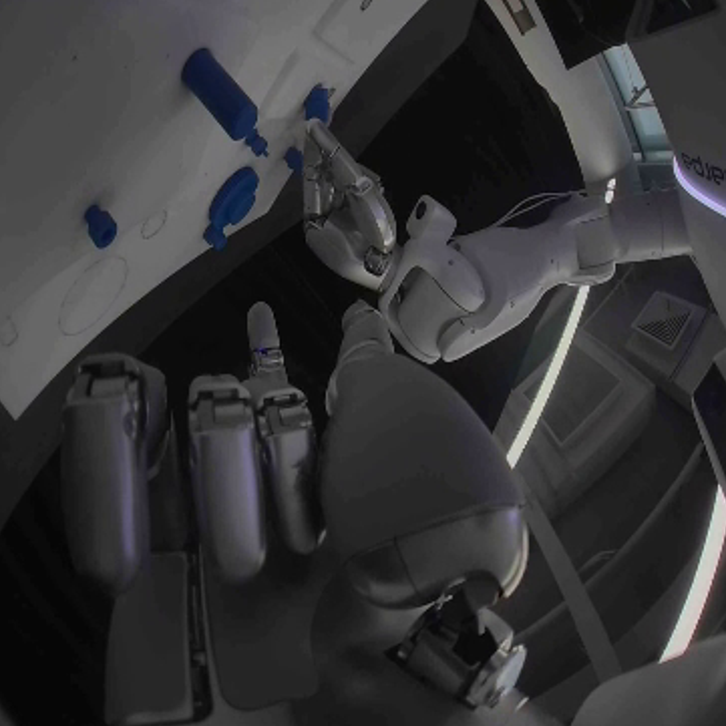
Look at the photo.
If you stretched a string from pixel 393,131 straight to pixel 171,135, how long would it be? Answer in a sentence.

The segment joining pixel 393,131 and pixel 171,135 has a length of 76.7 cm.

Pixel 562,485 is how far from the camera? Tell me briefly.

The scene depth at pixel 562,485 is 192.7 cm.

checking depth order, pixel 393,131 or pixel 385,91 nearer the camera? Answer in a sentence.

Between pixel 393,131 and pixel 385,91, the one more in the foreground is pixel 385,91.

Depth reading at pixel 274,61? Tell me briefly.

From the lens, pixel 274,61 is about 13.2 cm away.

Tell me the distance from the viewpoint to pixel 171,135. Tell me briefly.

The camera sees pixel 171,135 at a depth of 9.4 cm.

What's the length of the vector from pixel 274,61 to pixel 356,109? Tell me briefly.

As the crow flies, pixel 274,61 to pixel 356,109 is 28.8 cm.

